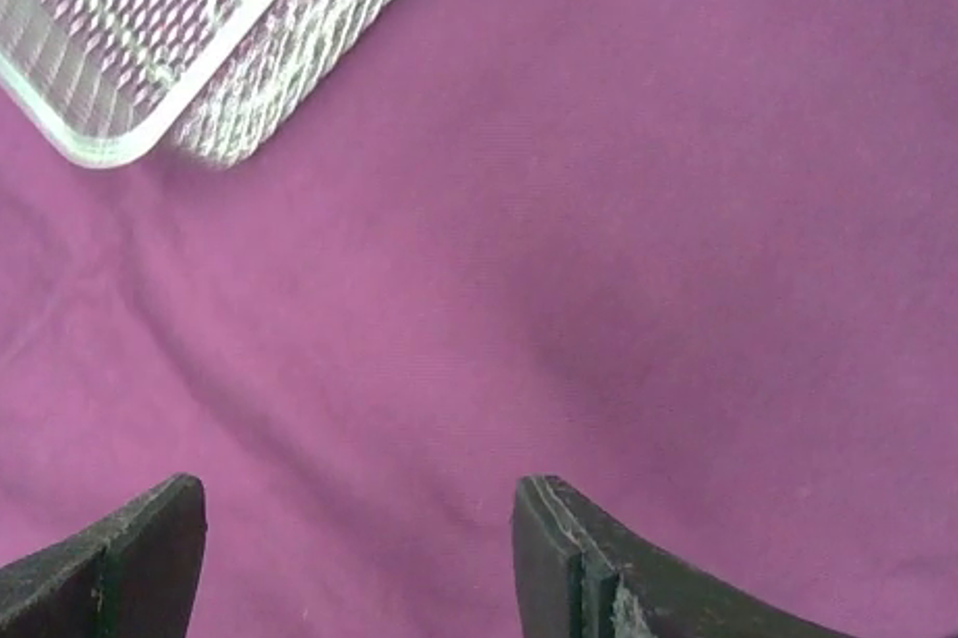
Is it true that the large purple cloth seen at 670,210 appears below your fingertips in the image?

no

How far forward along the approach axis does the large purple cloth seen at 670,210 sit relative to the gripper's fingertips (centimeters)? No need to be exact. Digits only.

12

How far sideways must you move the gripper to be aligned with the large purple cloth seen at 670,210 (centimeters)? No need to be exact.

9 right

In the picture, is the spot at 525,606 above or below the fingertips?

below

